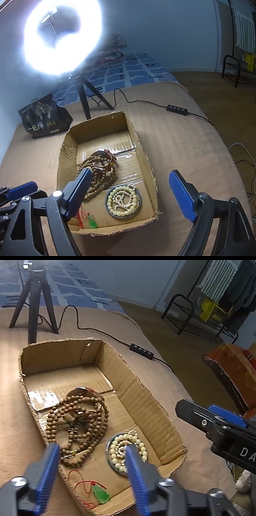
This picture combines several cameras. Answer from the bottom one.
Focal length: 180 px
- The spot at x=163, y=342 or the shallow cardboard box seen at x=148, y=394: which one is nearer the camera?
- the shallow cardboard box seen at x=148, y=394
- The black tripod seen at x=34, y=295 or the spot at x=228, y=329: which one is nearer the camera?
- the black tripod seen at x=34, y=295
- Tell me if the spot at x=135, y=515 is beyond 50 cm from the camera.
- no
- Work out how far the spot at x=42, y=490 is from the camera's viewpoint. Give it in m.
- approximately 0.066 m
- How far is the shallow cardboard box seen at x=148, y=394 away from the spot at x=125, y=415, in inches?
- approximately 2.3 in
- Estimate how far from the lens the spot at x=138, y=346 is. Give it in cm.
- approximately 49.0 cm
